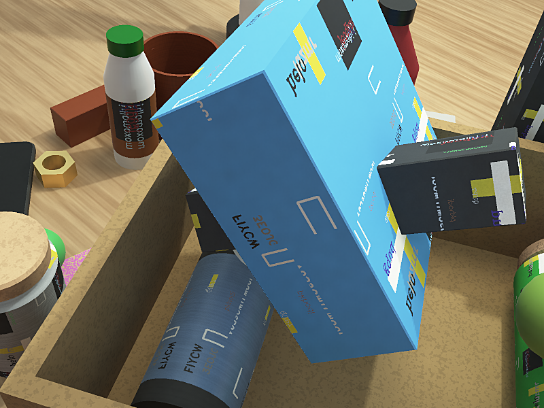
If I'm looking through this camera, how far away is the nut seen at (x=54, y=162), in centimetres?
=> Approx. 55.8 cm.
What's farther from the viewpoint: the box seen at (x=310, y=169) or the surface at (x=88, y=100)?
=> The surface at (x=88, y=100).
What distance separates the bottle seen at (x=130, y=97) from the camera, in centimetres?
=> Approx. 51.2 cm.
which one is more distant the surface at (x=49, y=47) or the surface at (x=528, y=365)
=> The surface at (x=49, y=47).
